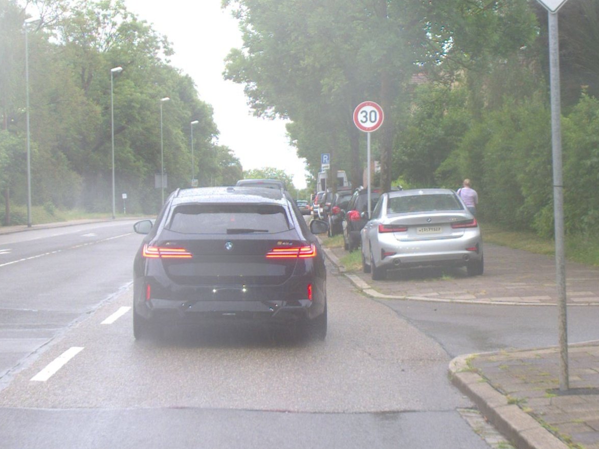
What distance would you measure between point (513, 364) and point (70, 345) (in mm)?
4438

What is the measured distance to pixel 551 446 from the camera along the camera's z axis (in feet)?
31.8

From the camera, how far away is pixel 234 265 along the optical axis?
1593 cm

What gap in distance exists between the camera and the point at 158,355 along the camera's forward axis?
51.2 ft

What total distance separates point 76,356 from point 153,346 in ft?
4.07

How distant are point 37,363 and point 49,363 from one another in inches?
4.4

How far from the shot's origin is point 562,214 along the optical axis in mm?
38712

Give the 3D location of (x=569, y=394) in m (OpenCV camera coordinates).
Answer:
(1.76, 1.10, 11.57)

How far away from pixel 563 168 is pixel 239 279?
24.1 metres

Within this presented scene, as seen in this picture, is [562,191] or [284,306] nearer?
[284,306]

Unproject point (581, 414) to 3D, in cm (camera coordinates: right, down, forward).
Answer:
(174, 117, 1090)

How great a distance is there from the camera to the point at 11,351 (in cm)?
1561

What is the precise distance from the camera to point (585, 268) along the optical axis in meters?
27.3

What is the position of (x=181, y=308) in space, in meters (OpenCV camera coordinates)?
(-1.07, 0.76, 15.94)

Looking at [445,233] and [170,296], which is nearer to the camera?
[170,296]

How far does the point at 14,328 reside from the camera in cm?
1794

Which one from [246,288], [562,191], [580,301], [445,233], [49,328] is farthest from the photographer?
[562,191]

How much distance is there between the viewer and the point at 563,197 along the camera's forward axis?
4029 centimetres

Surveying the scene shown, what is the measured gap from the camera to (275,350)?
15846 millimetres

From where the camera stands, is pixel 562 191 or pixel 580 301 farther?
pixel 562 191

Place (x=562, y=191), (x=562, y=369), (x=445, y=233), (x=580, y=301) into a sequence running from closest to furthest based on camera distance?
(x=562, y=369) → (x=580, y=301) → (x=445, y=233) → (x=562, y=191)

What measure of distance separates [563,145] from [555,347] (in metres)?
25.0

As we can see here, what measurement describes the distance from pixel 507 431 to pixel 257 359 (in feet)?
17.1
